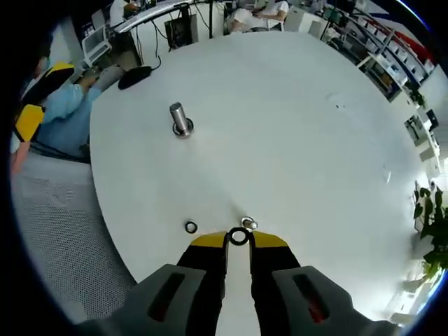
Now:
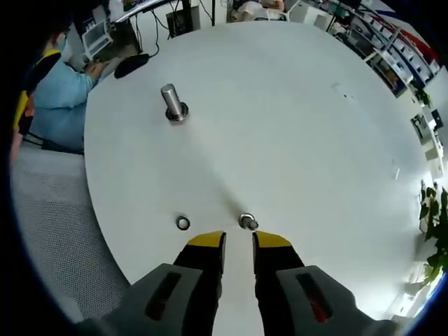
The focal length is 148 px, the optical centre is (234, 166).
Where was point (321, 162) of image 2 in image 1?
[314, 170]
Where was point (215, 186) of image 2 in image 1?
[219, 194]
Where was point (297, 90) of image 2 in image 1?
[293, 103]
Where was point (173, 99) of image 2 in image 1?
[180, 116]
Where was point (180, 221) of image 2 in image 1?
[189, 225]
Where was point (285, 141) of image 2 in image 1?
[281, 152]
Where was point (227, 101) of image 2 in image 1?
[228, 116]
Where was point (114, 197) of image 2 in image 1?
[124, 204]
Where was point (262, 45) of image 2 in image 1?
[259, 58]
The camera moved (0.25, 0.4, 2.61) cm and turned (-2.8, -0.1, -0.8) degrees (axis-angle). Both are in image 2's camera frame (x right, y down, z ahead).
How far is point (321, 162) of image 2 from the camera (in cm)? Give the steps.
Match in image 1: (314, 170)
Lens distortion: too large to triangulate
Depth ≈ 21.1 cm
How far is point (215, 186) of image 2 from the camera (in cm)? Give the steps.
Match in image 1: (219, 194)
Lens distortion: small
Corrected for the turn = (219, 194) rotated by (2.8, 0.1, 0.8) degrees = (219, 186)
Disparity in x = 219 − 215 = 4 px, too small to triangulate
Depth ≈ 19.5 cm
